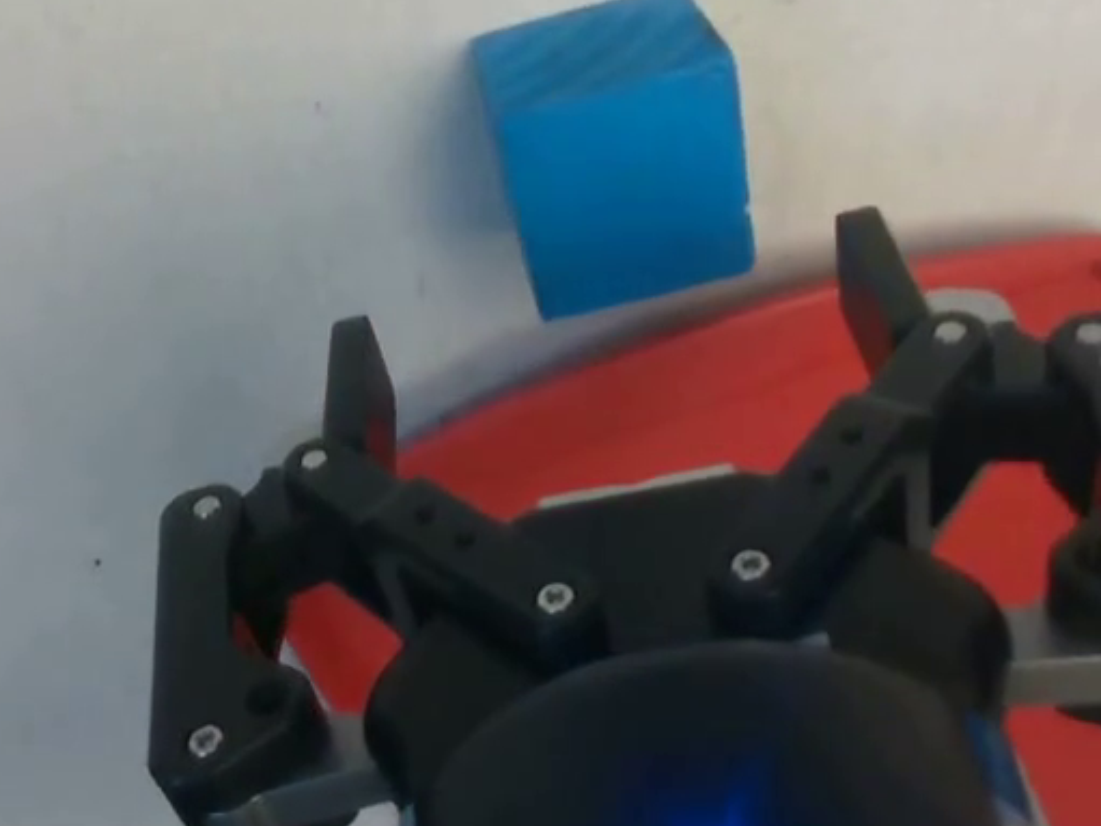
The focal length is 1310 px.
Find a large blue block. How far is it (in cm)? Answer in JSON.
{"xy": [612, 98], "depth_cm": 26.1}
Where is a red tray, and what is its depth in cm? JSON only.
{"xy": [664, 406], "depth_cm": 35.6}
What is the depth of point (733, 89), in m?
0.260
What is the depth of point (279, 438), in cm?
36.7
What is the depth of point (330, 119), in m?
0.313
